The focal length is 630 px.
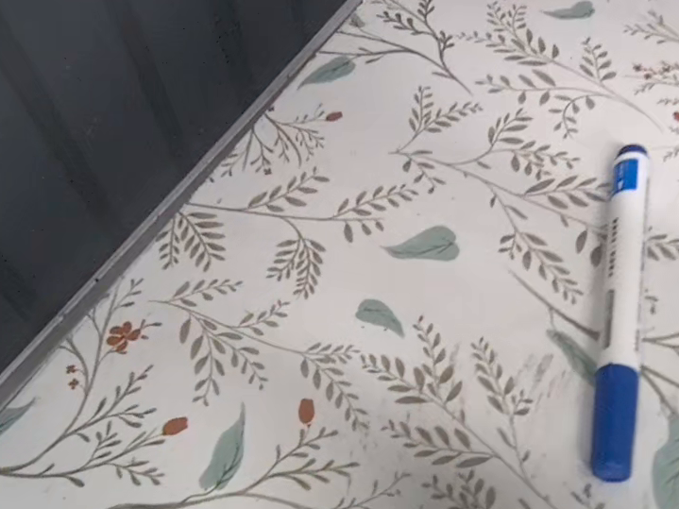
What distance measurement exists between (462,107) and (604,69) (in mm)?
77

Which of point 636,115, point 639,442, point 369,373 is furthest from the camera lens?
point 636,115

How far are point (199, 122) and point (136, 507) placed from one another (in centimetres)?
21.9

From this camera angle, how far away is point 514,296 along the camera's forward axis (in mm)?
259

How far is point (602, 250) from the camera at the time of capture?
26.7cm

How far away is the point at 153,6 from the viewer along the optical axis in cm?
33.3

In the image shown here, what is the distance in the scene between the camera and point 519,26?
0.358 meters

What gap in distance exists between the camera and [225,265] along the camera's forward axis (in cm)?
28.5

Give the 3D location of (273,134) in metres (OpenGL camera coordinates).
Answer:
(-0.031, 0.052, -0.329)

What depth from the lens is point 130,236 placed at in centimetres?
36.0

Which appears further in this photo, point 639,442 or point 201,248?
point 201,248

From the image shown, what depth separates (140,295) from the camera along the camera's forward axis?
28.0 centimetres

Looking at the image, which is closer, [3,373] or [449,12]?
[3,373]

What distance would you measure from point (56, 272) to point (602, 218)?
0.258m

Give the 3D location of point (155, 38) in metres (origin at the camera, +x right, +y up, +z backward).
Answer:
(-0.087, 0.094, -0.340)

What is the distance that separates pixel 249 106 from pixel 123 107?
0.312 ft

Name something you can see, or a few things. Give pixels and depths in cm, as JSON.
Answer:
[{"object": "blue marker", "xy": [622, 309], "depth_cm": 23.2}]

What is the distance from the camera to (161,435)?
0.789 feet
